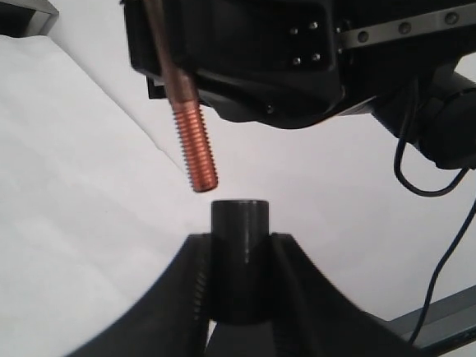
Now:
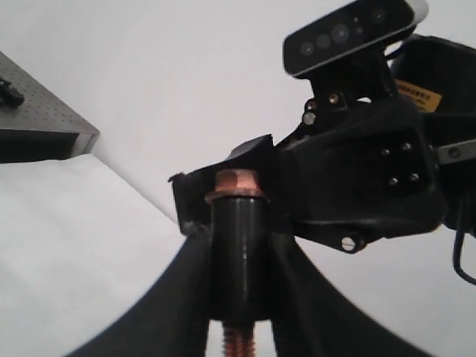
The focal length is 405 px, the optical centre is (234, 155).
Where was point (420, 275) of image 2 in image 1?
[367, 200]
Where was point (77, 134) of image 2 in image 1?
[33, 11]
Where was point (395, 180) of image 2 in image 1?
moved
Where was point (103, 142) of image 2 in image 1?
[63, 26]
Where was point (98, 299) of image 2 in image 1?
[51, 186]
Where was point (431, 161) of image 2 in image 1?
moved
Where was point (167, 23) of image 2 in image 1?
out of view
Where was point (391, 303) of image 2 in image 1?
[335, 221]
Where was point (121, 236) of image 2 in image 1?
[78, 128]
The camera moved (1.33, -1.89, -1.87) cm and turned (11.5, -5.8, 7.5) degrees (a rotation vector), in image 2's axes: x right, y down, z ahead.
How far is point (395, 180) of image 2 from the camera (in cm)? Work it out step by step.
Same point in image 1: it moved, so can't triangulate
Depth ≈ 16.5 cm
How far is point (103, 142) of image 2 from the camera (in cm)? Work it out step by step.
Same point in image 1: (63, 26)
Lens distortion: small
Corrected for the turn = (63, 26) rotated by (-11.5, 5.8, -7.5) degrees = (106, 133)
Disparity in y = 133 - 142 = -9 px, too small to triangulate
Depth ≈ 93.9 cm
